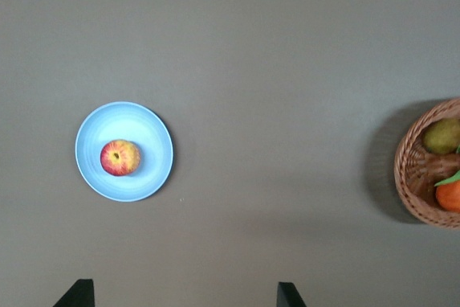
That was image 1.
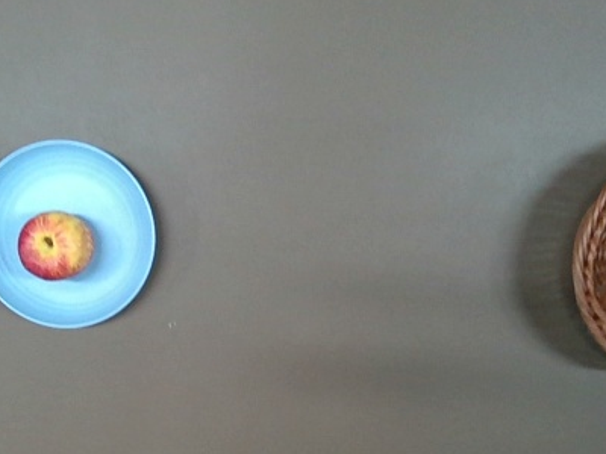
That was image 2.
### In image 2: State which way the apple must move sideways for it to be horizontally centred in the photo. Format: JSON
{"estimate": "right"}

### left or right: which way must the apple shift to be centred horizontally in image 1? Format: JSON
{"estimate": "right"}

